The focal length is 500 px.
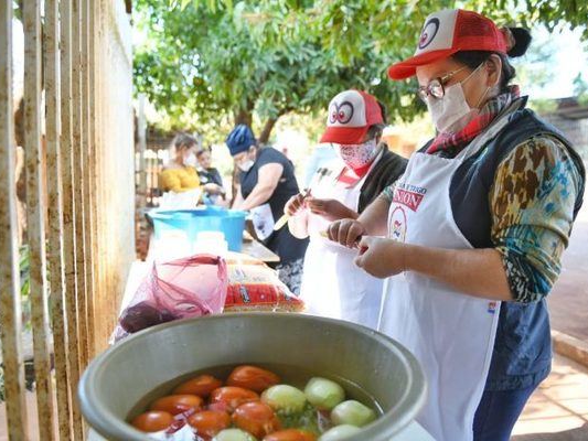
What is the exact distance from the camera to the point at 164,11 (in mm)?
7505

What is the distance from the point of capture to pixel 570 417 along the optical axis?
3.50 metres

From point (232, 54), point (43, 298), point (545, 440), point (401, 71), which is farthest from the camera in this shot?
point (232, 54)

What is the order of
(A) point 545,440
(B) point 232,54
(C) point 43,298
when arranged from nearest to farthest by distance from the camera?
1. (C) point 43,298
2. (A) point 545,440
3. (B) point 232,54

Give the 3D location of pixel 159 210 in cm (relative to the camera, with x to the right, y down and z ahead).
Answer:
(-86, -7, 318)

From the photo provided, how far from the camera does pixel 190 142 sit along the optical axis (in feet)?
20.4

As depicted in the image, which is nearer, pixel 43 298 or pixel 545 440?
pixel 43 298

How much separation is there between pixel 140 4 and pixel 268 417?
8606mm

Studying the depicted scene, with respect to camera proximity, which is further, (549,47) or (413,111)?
(549,47)

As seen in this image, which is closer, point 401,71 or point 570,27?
point 401,71

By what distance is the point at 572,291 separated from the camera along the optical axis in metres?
6.73

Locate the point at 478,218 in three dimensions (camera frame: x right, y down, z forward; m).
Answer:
(0.50, 0.00, 1.34)

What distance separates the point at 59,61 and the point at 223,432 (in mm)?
1067

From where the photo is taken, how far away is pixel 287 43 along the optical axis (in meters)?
6.15

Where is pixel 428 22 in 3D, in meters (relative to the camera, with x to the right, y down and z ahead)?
(0.41, -0.61, 1.51)

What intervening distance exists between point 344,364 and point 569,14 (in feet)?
10.6

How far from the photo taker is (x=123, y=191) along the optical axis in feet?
11.8

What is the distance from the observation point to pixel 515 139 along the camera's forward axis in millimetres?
1272

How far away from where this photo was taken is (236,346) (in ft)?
3.72

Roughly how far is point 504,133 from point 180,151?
17.4ft

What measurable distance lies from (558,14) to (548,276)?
2.93m

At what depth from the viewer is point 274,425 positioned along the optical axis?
0.90m

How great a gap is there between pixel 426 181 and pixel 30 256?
3.50 feet
